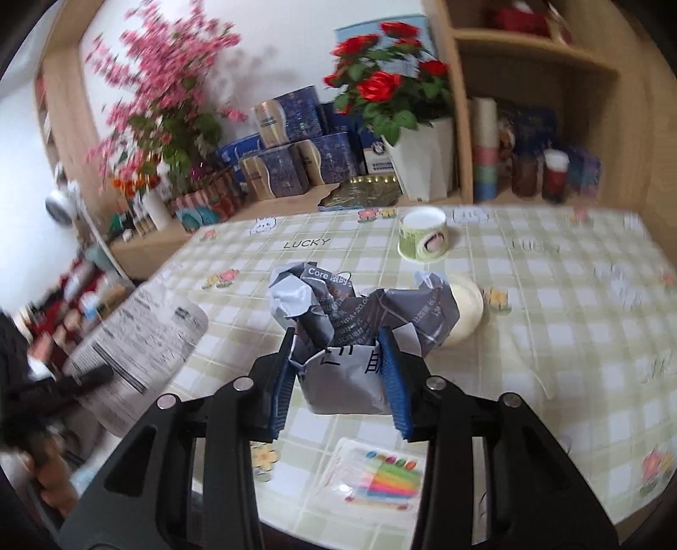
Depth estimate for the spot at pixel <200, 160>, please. ~0.943 m
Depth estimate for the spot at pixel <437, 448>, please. ~0.049 m
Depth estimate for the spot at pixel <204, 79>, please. ~0.762 m
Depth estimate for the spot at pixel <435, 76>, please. ~0.385 m
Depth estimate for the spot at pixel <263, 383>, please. ~0.079 m
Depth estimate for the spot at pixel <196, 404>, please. ~0.068 m
